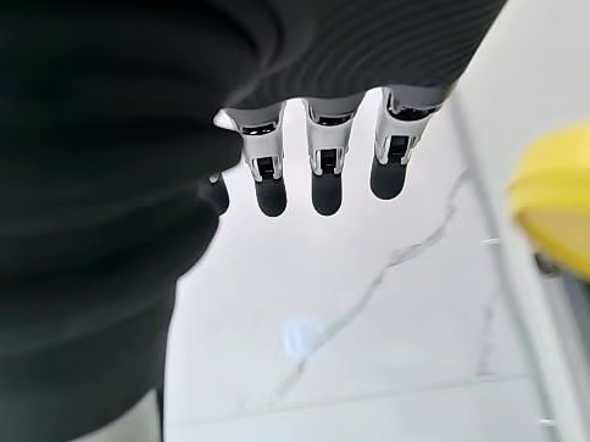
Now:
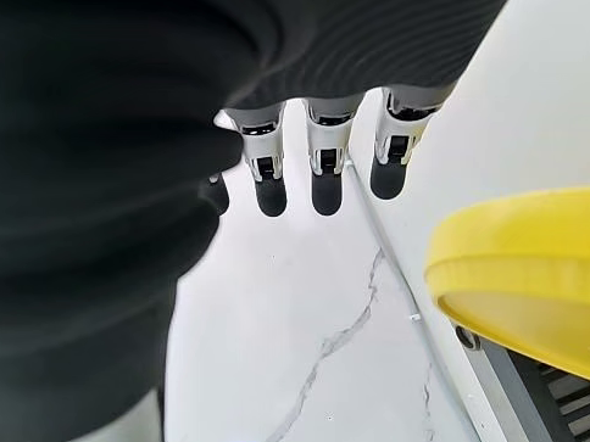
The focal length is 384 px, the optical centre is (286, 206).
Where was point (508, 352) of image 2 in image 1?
[584, 285]
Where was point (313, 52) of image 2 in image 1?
on the gripper
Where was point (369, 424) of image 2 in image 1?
[427, 329]
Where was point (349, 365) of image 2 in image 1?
[414, 276]
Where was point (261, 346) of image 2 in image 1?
[333, 248]
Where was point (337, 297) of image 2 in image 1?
[411, 213]
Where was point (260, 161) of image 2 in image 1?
on the gripper
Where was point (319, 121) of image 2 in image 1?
on the gripper
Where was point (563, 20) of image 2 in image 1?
out of view
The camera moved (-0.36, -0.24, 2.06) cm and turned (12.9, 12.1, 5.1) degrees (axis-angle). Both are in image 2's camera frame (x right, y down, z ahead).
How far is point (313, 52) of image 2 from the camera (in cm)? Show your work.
In image 1: it moves with the camera, so can't triangulate
Estimated depth ≈ 7.5 cm
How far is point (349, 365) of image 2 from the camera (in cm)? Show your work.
In image 1: (414, 276)
Lens distortion: small
Corrected for the turn = (414, 276) rotated by (-12.9, -12.1, -5.1) degrees = (343, 356)
Parallax in y = 356 - 365 = -9 px, too small to triangulate
Estimated depth ≈ 46.6 cm
